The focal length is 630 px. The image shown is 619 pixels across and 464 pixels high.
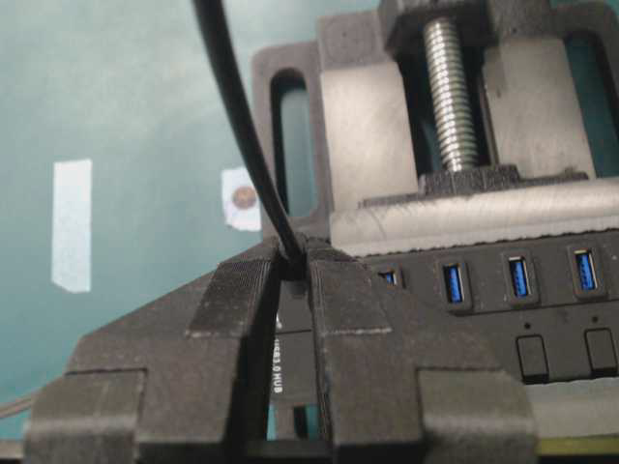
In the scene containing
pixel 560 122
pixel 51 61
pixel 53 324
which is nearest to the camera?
pixel 560 122

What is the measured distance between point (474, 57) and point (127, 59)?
16.3cm

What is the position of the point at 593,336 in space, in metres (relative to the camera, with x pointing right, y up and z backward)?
(0.089, -0.030, -0.195)

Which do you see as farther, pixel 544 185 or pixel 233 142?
pixel 233 142

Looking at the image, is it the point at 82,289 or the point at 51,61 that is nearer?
the point at 82,289

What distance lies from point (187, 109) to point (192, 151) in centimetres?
2.2

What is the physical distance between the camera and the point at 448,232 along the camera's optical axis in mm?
210

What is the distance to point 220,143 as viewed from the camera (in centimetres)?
28.8

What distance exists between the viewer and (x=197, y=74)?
29.9 cm

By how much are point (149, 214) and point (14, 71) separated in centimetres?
10.6

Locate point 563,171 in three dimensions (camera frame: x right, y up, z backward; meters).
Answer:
(0.097, 0.026, -0.238)

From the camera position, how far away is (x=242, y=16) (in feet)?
1.00

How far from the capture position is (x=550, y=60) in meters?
0.25

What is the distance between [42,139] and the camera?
0.30 m

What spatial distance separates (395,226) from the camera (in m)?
0.21

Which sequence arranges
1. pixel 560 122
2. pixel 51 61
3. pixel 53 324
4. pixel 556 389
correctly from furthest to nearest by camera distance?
pixel 51 61
pixel 53 324
pixel 560 122
pixel 556 389

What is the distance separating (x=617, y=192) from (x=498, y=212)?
0.127ft

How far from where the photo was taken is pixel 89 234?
283 millimetres

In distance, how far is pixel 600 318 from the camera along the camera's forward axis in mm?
196

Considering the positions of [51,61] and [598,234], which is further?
[51,61]

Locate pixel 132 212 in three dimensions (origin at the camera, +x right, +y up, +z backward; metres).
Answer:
(-0.078, 0.013, -0.283)

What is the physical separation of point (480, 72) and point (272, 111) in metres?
0.09

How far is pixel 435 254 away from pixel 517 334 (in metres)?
0.04
